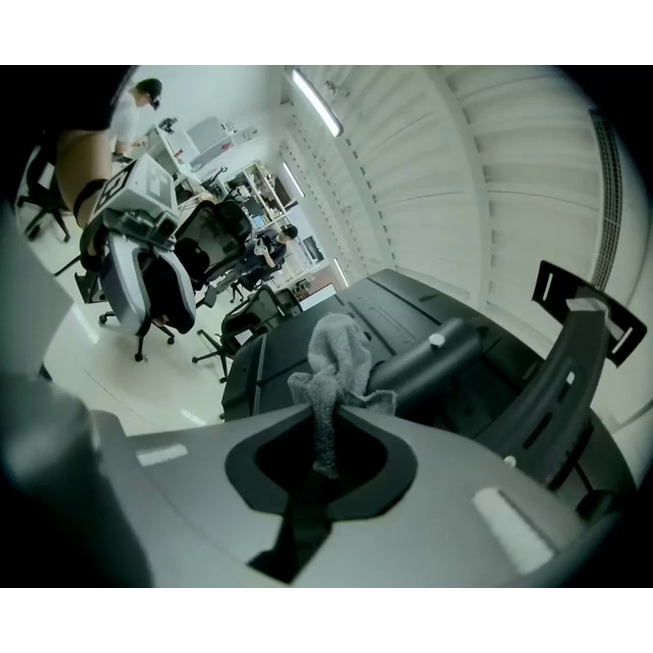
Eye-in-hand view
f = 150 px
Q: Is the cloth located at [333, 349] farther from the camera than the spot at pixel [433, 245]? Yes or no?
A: No
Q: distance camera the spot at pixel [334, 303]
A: The depth is 0.53 m.
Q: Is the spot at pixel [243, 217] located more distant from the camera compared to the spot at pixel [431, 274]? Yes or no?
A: No
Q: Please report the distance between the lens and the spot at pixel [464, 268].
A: It's 1.27 m away.
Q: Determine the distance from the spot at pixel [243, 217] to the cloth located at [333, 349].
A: It comes to 1.35 m.
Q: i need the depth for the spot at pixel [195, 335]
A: It's about 1.40 m away.
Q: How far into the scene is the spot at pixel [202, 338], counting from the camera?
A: The depth is 1.49 m.
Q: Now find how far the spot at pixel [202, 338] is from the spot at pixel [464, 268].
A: Somewhere around 3.01 m.
